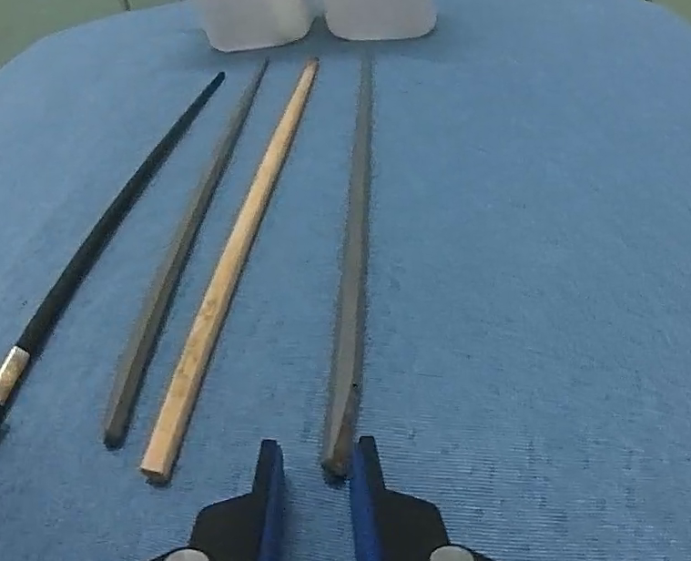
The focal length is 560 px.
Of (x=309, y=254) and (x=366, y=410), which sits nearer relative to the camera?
(x=366, y=410)

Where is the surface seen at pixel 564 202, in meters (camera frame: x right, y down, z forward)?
(0.077, -0.028, 0.185)

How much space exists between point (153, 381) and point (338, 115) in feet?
0.489

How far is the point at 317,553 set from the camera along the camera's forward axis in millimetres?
111

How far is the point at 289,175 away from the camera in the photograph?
21.4cm

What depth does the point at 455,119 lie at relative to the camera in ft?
0.760

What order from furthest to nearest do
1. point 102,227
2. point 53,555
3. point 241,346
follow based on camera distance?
1. point 102,227
2. point 241,346
3. point 53,555

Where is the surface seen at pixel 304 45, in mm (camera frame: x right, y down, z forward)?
(-23, -141, 314)

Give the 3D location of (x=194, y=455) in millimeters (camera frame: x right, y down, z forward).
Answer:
(-38, 44, 131)

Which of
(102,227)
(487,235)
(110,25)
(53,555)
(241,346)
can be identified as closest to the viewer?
(53,555)

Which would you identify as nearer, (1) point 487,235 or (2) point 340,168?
(1) point 487,235

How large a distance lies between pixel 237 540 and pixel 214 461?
0.051 m

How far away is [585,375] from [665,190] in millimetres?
97

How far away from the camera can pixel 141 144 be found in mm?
253

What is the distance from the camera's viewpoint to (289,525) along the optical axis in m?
0.116

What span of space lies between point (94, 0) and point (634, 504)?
5.552 ft

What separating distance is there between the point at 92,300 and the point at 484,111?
0.584 ft

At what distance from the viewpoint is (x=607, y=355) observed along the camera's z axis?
138 mm

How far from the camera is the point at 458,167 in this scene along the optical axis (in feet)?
0.673

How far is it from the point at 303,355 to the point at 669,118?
203 mm

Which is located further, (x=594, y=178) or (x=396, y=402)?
(x=594, y=178)

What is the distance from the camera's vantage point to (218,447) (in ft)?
0.435

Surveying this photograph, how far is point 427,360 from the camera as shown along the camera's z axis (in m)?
0.145
